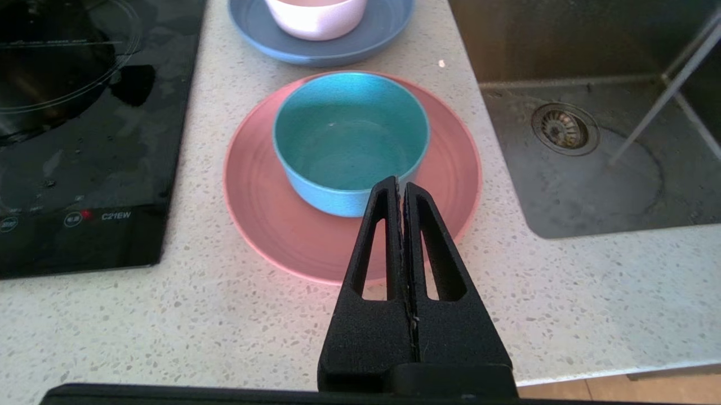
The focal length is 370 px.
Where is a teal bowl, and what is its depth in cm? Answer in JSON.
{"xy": [351, 128], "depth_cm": 31.8}
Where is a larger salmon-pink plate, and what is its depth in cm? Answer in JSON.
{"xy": [304, 238], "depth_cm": 28.1}
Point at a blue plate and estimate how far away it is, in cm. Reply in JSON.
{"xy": [346, 49], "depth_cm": 38.2}
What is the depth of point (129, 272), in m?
0.28
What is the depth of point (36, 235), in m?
0.28
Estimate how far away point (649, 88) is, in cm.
69.7
